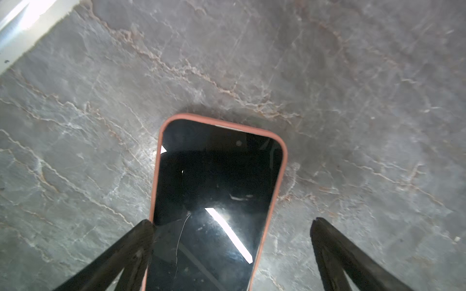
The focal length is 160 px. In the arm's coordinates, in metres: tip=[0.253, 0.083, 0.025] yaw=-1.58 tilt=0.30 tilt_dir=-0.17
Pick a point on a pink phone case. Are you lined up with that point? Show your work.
Pink phone case: at (281, 161)
Where the gripper would land: (230, 219)
Error right in the image ~ 0.031 m
Error up in the image ~ 0.036 m
Image right, in the arm's axes = (cos(yaw), sin(yaw)) = (cos(-1.58), sin(-1.58)) = (-0.009, -1.000)
Image up, in the arm's axes = (-sin(yaw), cos(yaw)) = (1.000, -0.009)
Move = error right * image right + error up * image up = 0.031 * (-0.009, -1.000) + 0.036 * (1.000, -0.009) = (0.036, -0.031) m
New position = tip + move = (0.253, 0.083) + (0.036, -0.031) = (0.289, 0.052) m
Distance to move = sqrt(0.036**2 + (-0.031)**2) = 0.048 m
Lined up (within 0.02 m)? 0.048 >= 0.02, so no
